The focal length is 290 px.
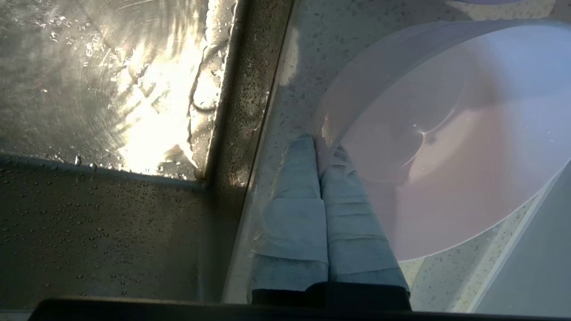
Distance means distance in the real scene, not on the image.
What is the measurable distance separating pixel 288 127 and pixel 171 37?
0.816ft

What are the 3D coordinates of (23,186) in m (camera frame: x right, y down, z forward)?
(-0.312, 0.030, 0.339)

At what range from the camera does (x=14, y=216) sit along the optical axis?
11.92 inches

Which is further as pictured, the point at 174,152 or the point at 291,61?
the point at 174,152

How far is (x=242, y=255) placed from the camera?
0.723 ft

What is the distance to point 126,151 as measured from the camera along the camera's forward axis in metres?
0.386

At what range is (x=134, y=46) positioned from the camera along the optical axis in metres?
0.343

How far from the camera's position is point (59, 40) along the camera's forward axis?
325 millimetres

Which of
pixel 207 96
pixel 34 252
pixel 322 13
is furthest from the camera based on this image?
pixel 207 96

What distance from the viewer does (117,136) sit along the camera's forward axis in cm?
37.6

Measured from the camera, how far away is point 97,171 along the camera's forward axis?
0.386m

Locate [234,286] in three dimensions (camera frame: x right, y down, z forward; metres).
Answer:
(-0.040, 0.100, 0.227)

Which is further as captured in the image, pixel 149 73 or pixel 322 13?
pixel 149 73

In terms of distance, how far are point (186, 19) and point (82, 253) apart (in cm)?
28.3

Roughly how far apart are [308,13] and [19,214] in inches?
14.25

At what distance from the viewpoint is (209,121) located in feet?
1.292

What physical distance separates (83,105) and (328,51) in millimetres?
333

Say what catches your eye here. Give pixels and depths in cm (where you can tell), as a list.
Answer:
- counter strip (308, 58): 17.2 cm
- pale pink dish (468, 146)
- sink (111, 88): 35.5 cm
